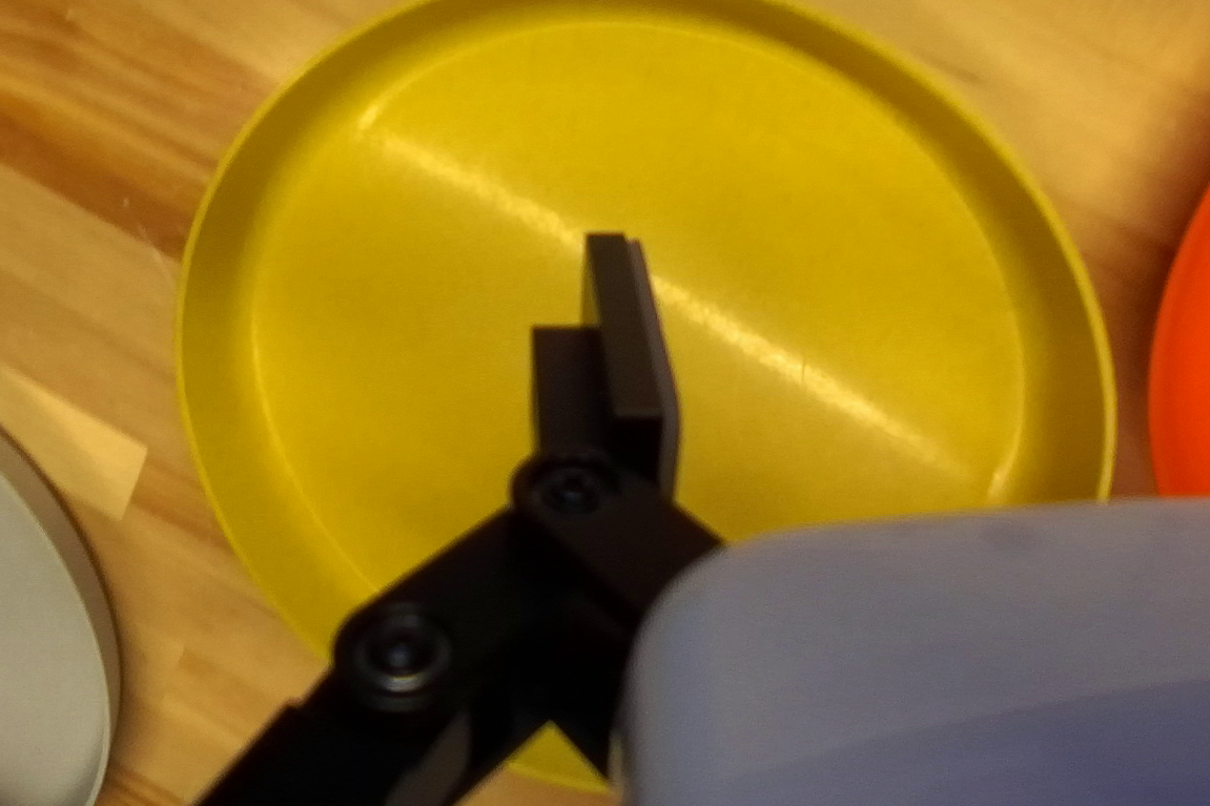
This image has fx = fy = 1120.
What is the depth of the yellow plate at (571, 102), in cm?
30.1
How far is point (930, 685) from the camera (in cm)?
6.7
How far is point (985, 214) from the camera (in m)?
0.28
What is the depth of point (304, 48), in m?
0.31
